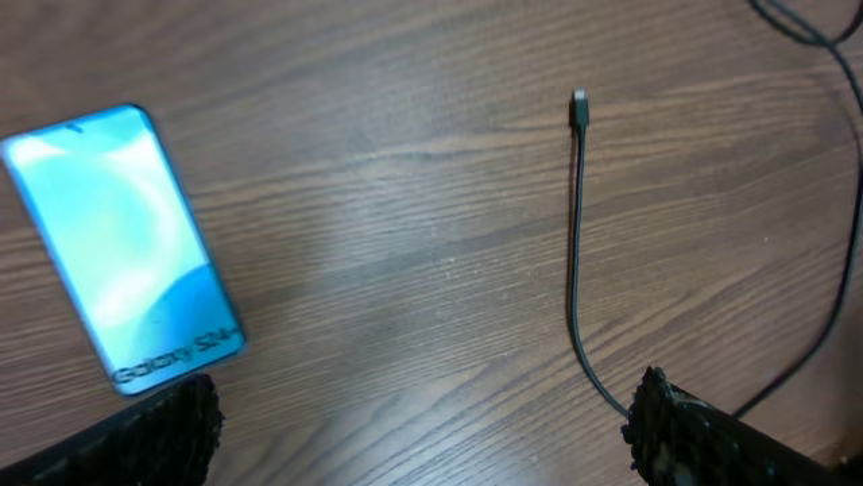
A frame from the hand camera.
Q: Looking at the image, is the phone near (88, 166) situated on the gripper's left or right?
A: Left!
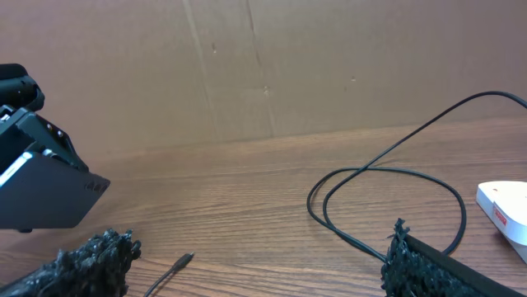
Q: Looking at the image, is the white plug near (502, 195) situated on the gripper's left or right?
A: Right!
